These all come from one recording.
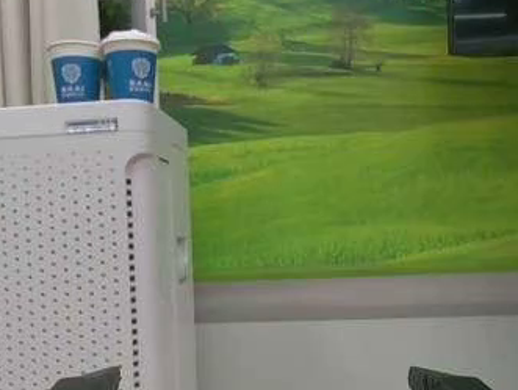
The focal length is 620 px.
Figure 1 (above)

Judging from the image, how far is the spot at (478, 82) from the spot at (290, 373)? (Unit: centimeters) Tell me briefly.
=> Straight line: 68 centimetres.
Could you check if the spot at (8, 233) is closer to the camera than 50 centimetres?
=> no
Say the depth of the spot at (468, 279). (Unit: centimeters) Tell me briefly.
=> Roughly 121 centimetres from the viewpoint.
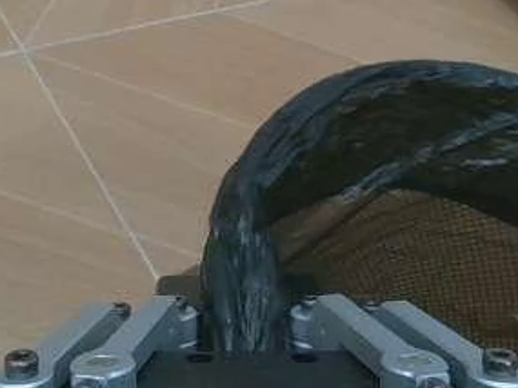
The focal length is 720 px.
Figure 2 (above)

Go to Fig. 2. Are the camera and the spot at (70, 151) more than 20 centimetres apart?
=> yes
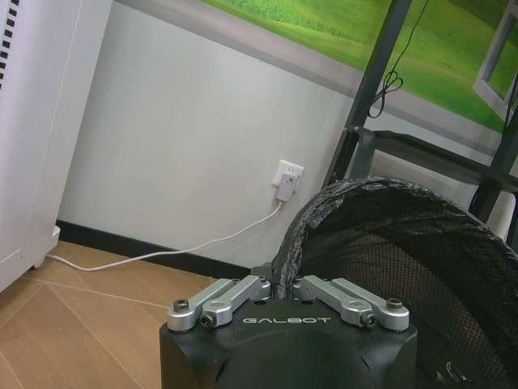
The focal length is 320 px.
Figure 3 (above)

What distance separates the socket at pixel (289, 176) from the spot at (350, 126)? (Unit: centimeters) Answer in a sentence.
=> I'd say 24 centimetres.
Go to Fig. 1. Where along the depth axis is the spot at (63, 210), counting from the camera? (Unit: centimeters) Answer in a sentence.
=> It's roughly 80 centimetres from the lens.
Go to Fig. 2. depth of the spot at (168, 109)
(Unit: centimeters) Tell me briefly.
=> Somewhere near 59 centimetres.
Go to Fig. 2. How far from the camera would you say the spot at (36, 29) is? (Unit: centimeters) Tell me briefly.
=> Estimated at 60 centimetres.
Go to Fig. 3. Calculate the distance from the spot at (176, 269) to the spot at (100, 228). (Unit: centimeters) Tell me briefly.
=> ~26 centimetres
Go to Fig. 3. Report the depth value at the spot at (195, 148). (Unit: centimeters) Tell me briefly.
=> Maybe 95 centimetres.
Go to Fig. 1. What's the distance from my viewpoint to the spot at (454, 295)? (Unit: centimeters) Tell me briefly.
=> Around 121 centimetres.
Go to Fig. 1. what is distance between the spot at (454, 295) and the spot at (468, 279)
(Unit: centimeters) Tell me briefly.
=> Around 4 centimetres.
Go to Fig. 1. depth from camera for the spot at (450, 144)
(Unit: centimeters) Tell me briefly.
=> 122 centimetres from the camera.
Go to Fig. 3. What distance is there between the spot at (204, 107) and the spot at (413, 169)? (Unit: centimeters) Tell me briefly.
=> Around 74 centimetres, point to point.
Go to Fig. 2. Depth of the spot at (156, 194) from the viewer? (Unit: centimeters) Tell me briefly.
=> Maybe 53 centimetres.
